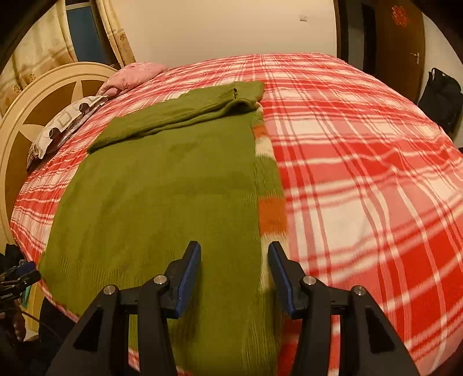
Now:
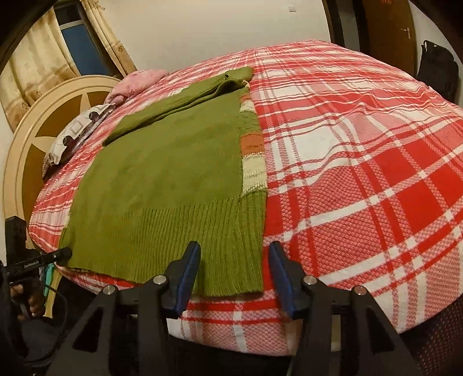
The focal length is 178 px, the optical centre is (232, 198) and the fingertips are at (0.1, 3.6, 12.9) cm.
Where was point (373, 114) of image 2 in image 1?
[403, 184]
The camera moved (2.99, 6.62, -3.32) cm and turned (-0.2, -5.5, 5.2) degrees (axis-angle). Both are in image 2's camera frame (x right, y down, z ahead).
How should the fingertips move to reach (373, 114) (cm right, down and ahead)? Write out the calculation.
Same point in image 1: (403, 184)
Lens distortion: too large to triangulate
Depth ≈ 14.0 cm
Right of the camera ≈ 16.6 cm
Down from the camera ≈ -9.9 cm
Offset = (right, down, depth) − fingertips = (16.6, -9.9, 14.0) − (0.1, 3.6, 12.9) = (16.5, -13.5, 1.1) cm
Would closing now pinch that exact spot? no
